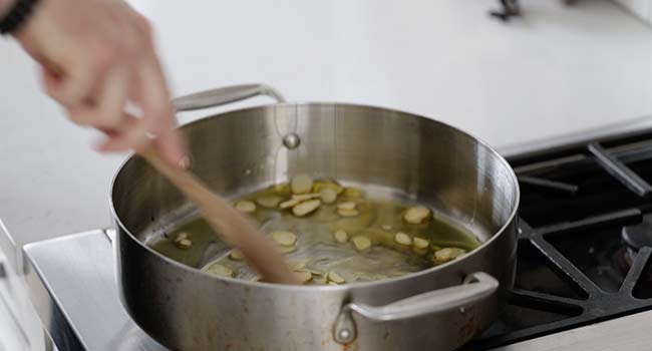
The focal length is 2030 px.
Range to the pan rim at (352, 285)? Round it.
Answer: 52 in
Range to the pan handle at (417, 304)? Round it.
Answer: 52 in
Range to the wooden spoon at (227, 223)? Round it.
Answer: 56 in
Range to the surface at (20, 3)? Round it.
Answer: 48 in
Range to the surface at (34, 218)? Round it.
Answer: 67 in
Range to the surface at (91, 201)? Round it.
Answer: 68 in
